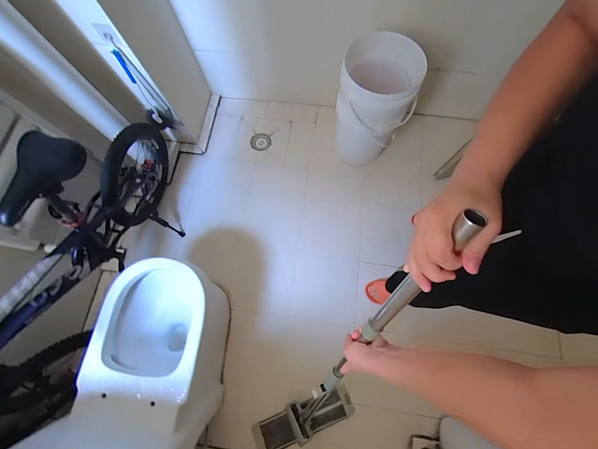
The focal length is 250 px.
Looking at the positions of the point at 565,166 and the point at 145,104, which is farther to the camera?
the point at 145,104

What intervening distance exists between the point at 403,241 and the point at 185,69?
1497 mm

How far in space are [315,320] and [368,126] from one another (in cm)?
89.0

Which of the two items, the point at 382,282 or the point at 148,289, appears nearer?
the point at 148,289

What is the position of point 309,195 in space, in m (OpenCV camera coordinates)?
(0.053, -0.154, 1.355)

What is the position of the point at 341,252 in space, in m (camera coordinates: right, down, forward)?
(0.209, 0.135, 1.249)

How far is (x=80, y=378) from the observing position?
76.2cm

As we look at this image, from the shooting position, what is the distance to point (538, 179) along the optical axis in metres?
0.46

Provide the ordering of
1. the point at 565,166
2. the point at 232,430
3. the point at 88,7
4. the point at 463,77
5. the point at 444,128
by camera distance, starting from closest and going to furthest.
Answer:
1. the point at 565,166
2. the point at 88,7
3. the point at 232,430
4. the point at 463,77
5. the point at 444,128

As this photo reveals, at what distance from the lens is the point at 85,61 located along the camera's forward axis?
96.2 centimetres

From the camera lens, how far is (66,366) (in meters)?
0.91

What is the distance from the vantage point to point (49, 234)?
37.01 inches

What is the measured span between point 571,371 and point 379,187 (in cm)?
119.4

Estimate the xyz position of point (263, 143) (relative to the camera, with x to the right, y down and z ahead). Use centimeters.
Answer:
(-20.9, -47.1, 148.9)

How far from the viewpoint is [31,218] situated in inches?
34.67

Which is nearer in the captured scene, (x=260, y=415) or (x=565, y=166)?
(x=565, y=166)

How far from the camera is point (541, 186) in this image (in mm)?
456

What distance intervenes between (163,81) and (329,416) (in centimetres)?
189.6

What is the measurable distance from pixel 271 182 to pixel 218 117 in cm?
52.0

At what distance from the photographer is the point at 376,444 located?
1.03 m

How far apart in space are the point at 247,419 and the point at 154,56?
5.811 feet

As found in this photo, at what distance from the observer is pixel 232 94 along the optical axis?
1545 millimetres

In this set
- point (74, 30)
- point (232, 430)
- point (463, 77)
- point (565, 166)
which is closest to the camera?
point (565, 166)
